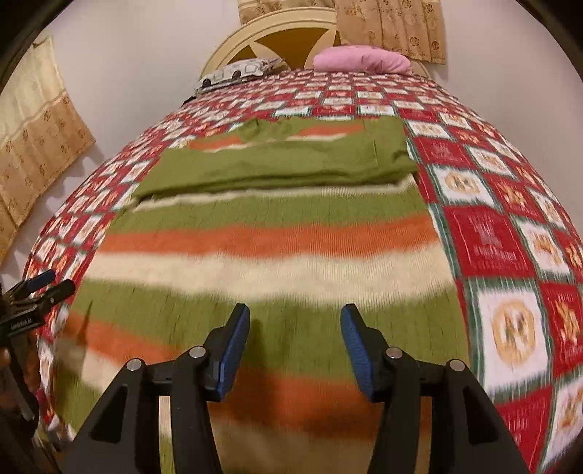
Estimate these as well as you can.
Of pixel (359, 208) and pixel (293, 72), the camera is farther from pixel (293, 72).
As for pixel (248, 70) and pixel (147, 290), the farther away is pixel (248, 70).
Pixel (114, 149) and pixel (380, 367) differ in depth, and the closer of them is pixel (380, 367).
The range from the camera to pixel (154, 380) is 6 cm.
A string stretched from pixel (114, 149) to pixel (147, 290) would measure 206 cm.
